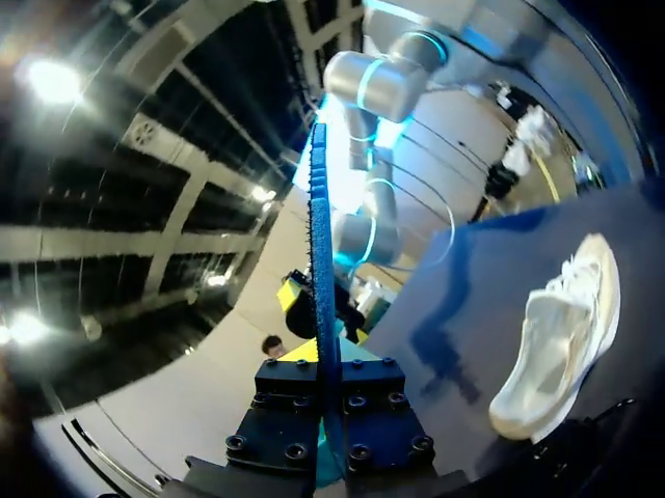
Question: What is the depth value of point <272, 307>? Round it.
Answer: 2.7 metres

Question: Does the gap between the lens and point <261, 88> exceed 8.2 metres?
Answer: no

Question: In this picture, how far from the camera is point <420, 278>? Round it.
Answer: 0.9 metres

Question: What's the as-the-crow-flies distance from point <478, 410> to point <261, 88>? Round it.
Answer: 5.3 metres

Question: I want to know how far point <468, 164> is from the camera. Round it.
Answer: 1.9 metres

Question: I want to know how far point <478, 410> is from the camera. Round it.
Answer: 0.2 metres

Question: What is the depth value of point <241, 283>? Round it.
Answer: 6.5 metres

